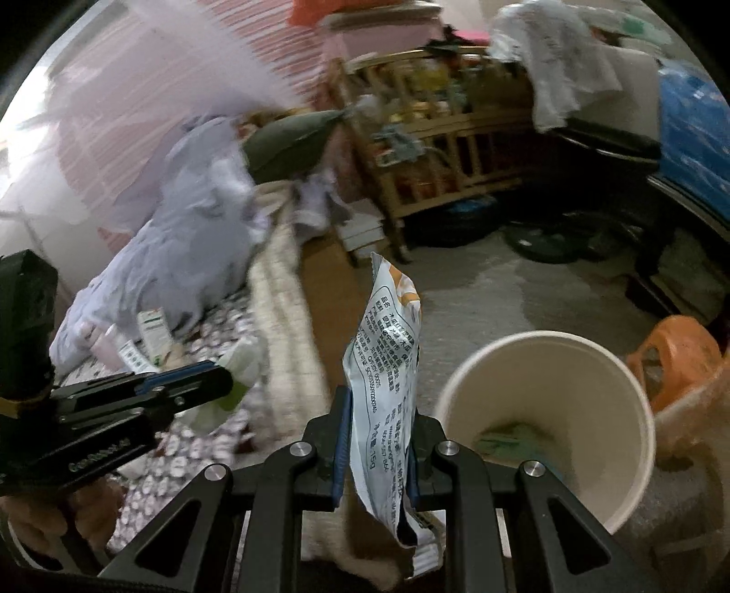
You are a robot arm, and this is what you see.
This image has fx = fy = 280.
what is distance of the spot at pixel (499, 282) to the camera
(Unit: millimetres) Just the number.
908
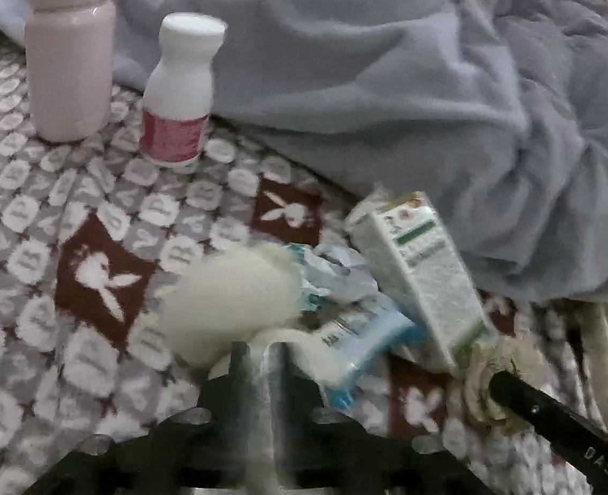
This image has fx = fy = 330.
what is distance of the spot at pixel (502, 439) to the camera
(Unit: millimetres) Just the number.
184
